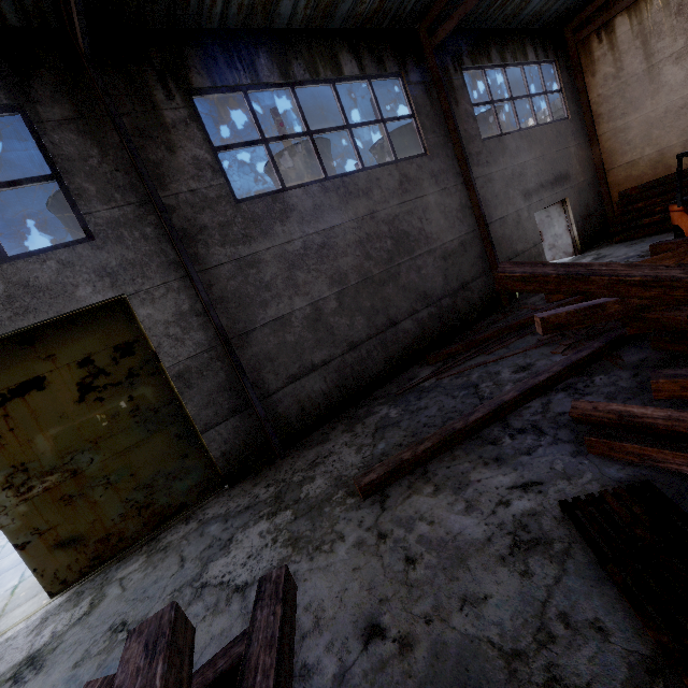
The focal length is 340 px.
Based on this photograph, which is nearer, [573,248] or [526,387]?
[526,387]

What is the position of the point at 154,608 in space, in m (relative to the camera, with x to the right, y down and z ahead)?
(-2.34, 3.26, 4.23)

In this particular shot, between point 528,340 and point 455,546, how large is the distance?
213 inches

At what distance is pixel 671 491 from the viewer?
3.08 m

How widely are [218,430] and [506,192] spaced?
10.8m

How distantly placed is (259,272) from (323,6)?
18.6 feet

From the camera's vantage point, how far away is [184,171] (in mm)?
6129

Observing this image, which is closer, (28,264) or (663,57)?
(28,264)

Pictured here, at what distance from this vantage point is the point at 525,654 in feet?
7.89

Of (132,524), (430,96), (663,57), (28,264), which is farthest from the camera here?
(663,57)

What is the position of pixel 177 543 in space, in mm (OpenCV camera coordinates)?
(-2599, 3120, 5383)

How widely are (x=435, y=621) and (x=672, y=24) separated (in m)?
17.6

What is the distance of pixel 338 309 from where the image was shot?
7.66m

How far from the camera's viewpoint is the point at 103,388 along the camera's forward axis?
565 centimetres

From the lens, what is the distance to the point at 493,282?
410 inches

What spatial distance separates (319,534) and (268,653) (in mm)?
2311

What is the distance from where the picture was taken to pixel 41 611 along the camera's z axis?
5.11 meters

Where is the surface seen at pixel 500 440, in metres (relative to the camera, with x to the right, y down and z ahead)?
(2.13, 1.31, 4.68)

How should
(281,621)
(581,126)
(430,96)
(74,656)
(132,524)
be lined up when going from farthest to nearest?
(581,126), (430,96), (132,524), (74,656), (281,621)

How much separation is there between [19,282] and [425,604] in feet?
21.6

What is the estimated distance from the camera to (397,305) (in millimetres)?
8508

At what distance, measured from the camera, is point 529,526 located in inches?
130

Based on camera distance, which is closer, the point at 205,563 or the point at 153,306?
the point at 205,563
